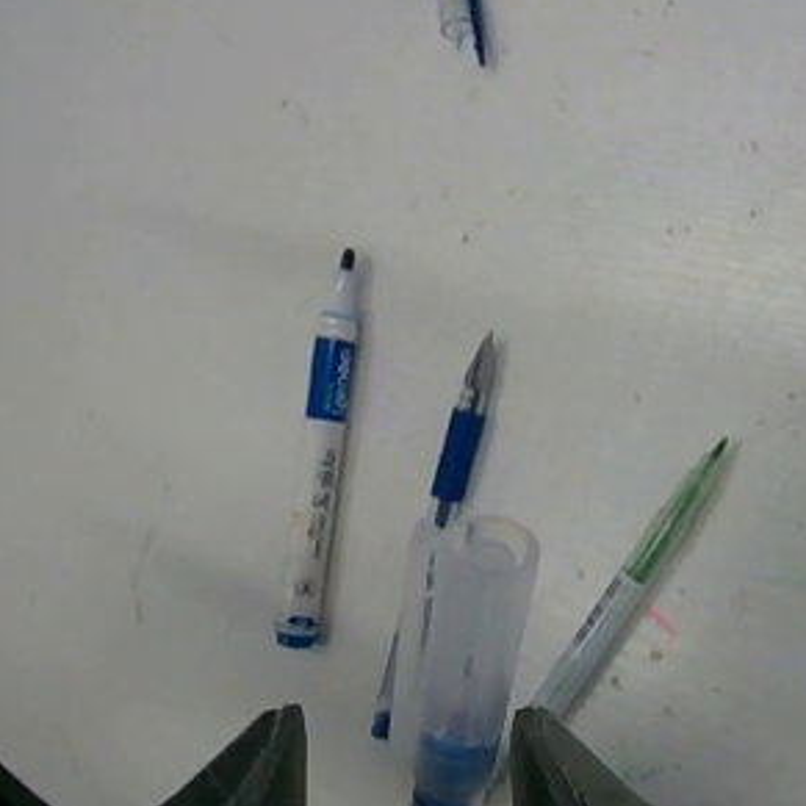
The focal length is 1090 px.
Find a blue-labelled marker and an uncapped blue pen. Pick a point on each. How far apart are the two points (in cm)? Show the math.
Blue-labelled marker: pixel (317, 450), depth ≈ 37.3 cm
Uncapped blue pen: pixel (455, 444), depth ≈ 34.2 cm
Offset in the image plane ≈ 4.6 cm
Depth offset = 37.3 − 34.2 = 3.1 cm
Total distance = √(offset in the image plane² + depth offset²) = √(4.6² + 3.1²) = 5.5 cm
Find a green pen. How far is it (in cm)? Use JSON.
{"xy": [641, 577], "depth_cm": 31.0}
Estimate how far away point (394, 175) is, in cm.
36.5
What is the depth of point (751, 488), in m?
0.292
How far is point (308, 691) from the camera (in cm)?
39.4
